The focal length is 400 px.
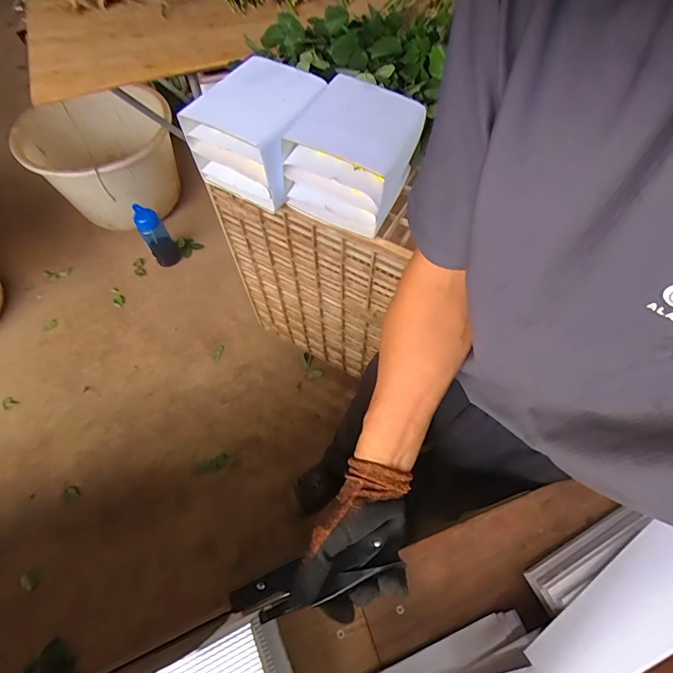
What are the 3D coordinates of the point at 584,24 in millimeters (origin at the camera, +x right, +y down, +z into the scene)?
(108, -135, 173)

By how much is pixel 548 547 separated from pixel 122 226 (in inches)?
74.03

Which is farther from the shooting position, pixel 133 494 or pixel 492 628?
pixel 133 494

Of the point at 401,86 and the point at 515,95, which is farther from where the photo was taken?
the point at 401,86

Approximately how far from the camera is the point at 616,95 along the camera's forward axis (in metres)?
0.177

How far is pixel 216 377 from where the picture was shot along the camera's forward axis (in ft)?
4.588

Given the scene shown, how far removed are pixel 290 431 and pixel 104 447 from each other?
1.978 ft

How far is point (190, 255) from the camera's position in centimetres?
170.3

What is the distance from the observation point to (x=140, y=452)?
125.9cm

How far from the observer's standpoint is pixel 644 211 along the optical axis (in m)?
0.185

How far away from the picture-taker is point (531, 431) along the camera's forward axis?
370 millimetres

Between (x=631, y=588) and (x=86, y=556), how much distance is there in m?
1.288

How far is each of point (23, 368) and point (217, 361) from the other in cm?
72.4

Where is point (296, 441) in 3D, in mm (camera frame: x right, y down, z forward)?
(-128, 339, 1285)

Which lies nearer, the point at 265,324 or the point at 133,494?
the point at 133,494

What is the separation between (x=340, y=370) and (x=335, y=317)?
0.332 metres

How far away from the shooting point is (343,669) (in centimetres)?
40.3

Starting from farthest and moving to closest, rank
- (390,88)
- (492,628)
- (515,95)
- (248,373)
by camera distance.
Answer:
(248,373), (390,88), (492,628), (515,95)

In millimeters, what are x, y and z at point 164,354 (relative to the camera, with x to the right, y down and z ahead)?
(-632, 67, 1466)

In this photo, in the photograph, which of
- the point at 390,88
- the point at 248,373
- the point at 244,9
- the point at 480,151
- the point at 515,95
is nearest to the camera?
the point at 515,95

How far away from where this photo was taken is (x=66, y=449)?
4.399 feet

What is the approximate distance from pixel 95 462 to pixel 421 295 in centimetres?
130.5

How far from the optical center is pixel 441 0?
0.968m
